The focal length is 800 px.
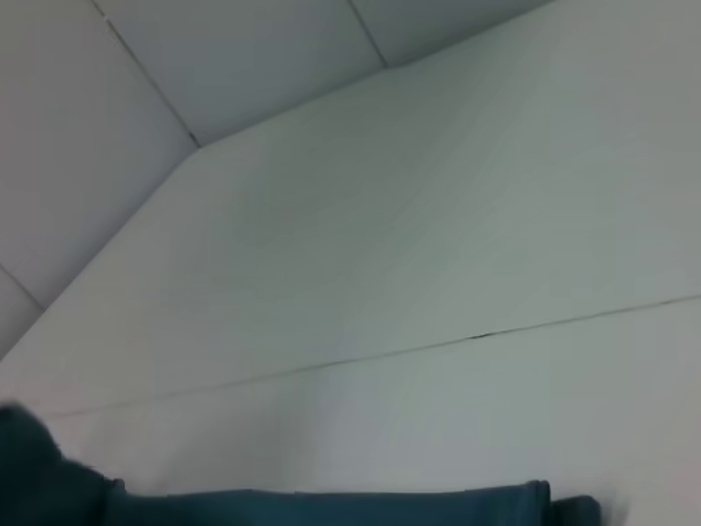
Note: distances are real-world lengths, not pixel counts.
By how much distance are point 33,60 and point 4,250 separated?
0.872 feet

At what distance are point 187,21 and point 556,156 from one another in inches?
27.97

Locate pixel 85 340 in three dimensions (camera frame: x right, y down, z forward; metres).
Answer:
(-0.287, 0.084, 0.896)

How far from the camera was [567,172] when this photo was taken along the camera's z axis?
1.993ft

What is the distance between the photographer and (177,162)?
4.251 ft

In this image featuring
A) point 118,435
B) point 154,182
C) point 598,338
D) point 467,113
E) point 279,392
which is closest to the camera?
point 598,338

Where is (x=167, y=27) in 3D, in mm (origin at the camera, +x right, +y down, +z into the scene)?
(-264, -342, 1187)

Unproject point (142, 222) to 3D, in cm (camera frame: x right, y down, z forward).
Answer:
(-29.3, -5.7, 115.5)

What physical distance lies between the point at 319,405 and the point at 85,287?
1.976 ft

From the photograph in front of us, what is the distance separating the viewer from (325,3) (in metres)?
1.063

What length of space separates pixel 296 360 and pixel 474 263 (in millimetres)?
152

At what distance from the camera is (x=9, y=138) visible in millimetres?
1085

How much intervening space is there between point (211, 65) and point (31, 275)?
39.3cm

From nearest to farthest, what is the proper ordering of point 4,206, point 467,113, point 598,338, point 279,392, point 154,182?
point 598,338 < point 279,392 < point 467,113 < point 4,206 < point 154,182

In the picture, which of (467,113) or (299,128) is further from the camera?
(299,128)

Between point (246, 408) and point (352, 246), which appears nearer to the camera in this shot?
point (246, 408)

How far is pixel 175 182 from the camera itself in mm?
1230

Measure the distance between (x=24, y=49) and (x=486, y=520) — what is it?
0.990 metres

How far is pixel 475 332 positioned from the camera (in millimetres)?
510

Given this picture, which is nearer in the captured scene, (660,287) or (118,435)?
(660,287)

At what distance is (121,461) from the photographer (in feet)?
2.081

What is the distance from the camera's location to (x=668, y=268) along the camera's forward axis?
45.5 cm

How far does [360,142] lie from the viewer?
36.23 inches
